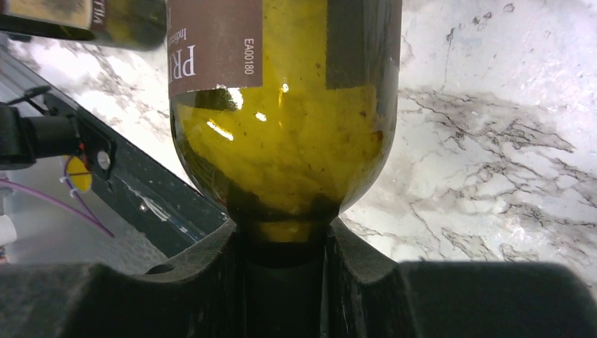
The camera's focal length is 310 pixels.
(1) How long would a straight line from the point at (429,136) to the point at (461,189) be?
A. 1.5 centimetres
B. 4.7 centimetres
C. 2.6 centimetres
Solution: B.
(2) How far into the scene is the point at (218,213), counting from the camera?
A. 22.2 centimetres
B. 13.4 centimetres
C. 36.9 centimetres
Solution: C.
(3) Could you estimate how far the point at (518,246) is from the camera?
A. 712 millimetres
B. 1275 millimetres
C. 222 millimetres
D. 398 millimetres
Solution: C.
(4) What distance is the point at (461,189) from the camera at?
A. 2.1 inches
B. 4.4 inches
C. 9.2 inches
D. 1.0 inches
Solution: C.
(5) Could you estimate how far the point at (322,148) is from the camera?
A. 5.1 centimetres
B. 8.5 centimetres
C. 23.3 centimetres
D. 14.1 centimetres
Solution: B.
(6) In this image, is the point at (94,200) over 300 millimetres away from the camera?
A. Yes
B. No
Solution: A.
